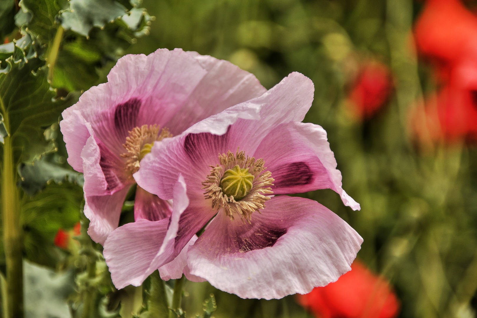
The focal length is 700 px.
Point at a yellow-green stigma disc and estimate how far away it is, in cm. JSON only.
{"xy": [237, 182], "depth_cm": 28.0}
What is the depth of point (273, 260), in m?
0.24
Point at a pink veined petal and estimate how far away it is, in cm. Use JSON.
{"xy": [163, 93], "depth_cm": 28.1}
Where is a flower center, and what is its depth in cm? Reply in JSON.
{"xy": [238, 185], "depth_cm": 27.9}
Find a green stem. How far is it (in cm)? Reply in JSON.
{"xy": [54, 52], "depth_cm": 30.7}
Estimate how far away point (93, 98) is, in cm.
25.4
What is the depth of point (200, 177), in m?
0.28
